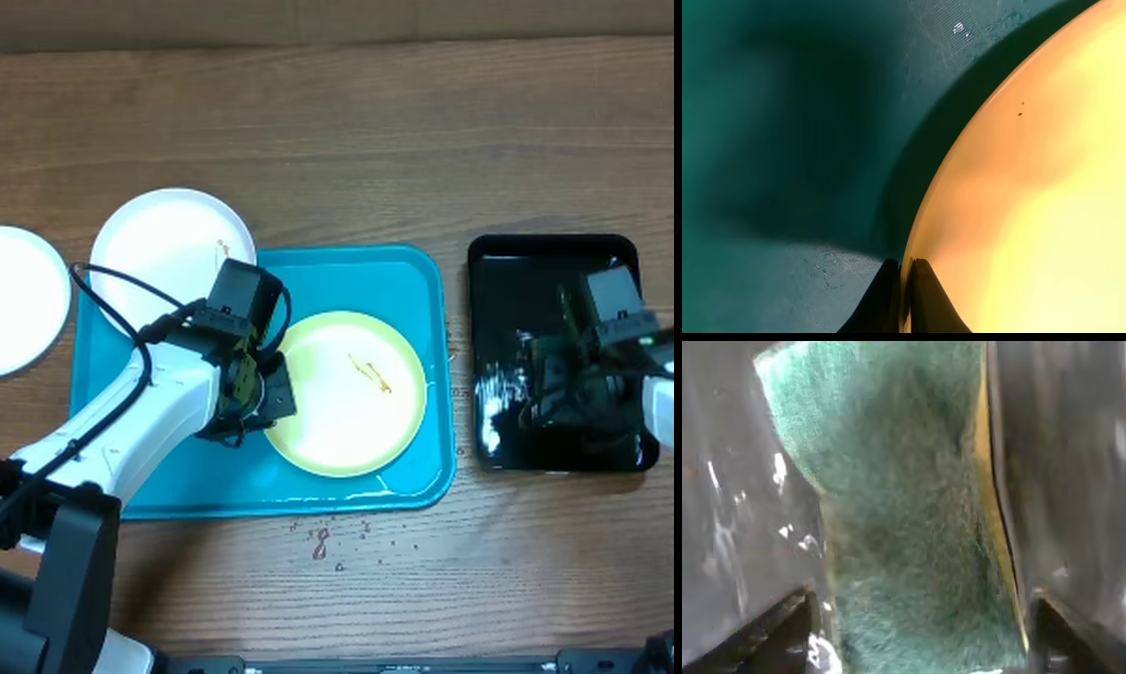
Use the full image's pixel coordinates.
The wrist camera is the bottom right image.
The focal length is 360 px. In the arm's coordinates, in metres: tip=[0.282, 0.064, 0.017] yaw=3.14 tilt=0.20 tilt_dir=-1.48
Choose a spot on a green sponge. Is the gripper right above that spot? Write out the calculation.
Green sponge: at (893, 496)
Going straight down, the gripper lands at: (924, 560)
Gap right in the picture ≈ -0.007 m
Gap up in the picture ≈ 0.029 m
Picture right, in the arm's axes = (cos(yaw), sin(yaw)) = (cos(3.14), sin(3.14)) = (-1.000, 0.002)
Picture up, in the arm's axes = (-sin(yaw), cos(yaw)) = (-0.002, -1.000)
Move = gap right · picture right + gap up · picture up = -0.007 · (-1.000, 0.002) + 0.029 · (-0.002, -1.000) = (0.007, -0.029) m
New position = tip + move = (0.282, 0.064) + (0.007, -0.029) = (0.289, 0.035) m
Distance to move = √(0.007² + (-0.029)²) = 0.030 m
Lined up (within 0.02 m)? 0.030 ≥ 0.02, so no
